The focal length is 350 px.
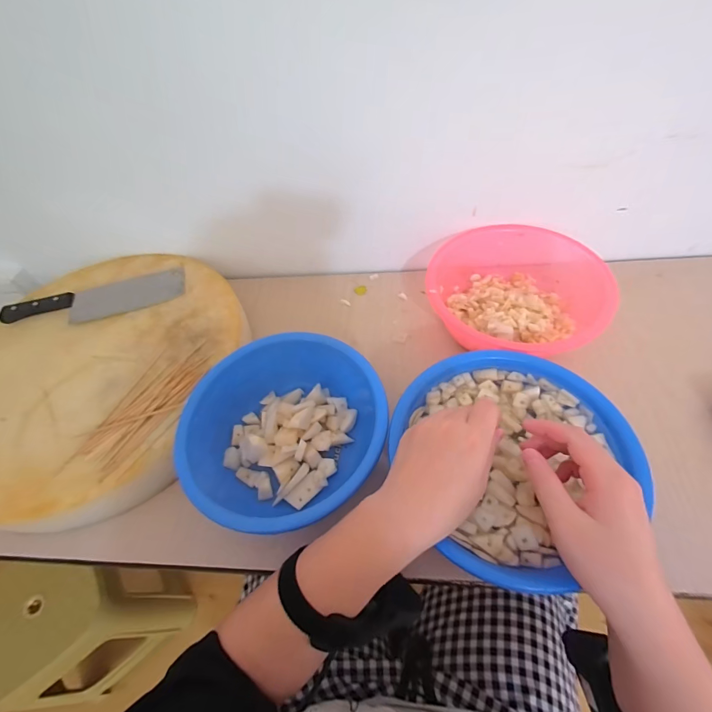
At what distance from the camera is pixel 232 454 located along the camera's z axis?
1.391 ft

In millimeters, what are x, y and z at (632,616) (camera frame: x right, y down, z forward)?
(172, 162, 219)

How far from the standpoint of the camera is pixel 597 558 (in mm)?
231

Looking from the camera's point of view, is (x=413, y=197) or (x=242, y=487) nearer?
(x=242, y=487)

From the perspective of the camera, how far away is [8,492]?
388mm

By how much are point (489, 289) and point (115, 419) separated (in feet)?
1.723

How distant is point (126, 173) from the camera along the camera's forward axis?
858 millimetres

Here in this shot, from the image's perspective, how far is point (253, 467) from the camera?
0.430 m

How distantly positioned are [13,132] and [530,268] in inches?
46.44

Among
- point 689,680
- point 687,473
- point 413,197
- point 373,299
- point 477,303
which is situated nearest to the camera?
point 689,680

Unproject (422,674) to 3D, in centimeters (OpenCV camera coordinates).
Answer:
(7.8, 37.7, 41.7)

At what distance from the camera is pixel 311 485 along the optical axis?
0.402m

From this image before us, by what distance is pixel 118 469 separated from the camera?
1.265ft

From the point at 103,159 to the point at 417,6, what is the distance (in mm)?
766

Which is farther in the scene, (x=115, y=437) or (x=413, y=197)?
(x=413, y=197)

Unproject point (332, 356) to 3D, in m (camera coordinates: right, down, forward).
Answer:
(-0.029, 0.001, 0.427)

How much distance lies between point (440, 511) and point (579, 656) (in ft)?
0.651

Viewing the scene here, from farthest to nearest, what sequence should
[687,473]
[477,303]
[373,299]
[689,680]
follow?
[373,299]
[477,303]
[687,473]
[689,680]

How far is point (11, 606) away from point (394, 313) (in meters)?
1.015

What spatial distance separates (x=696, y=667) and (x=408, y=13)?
105.4cm

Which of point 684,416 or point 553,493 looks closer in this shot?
point 553,493

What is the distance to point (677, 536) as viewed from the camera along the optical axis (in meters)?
0.346

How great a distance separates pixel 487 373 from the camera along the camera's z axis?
40.0 centimetres
